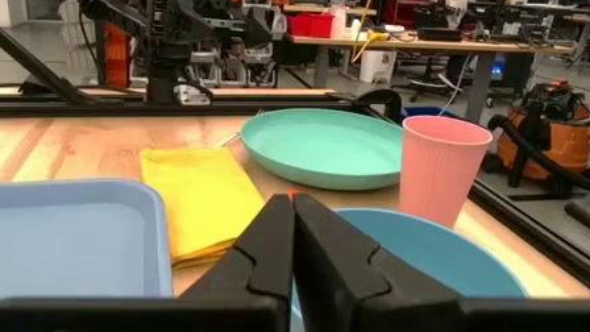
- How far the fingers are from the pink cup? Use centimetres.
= 33.3
